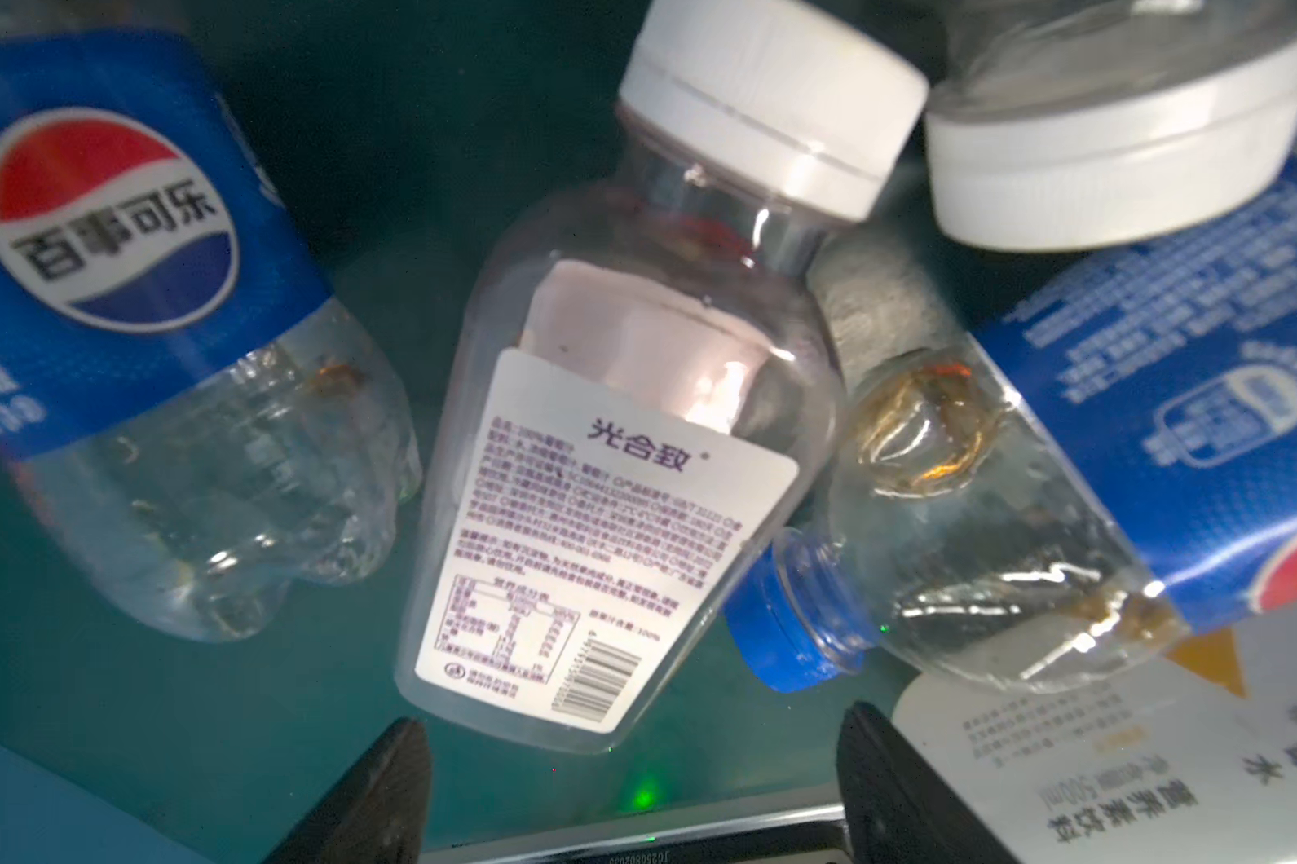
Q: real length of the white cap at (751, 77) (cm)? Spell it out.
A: four centimetres
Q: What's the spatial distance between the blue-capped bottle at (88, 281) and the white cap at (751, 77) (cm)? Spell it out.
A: nine centimetres
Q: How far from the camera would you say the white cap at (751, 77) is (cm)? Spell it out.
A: seven centimetres
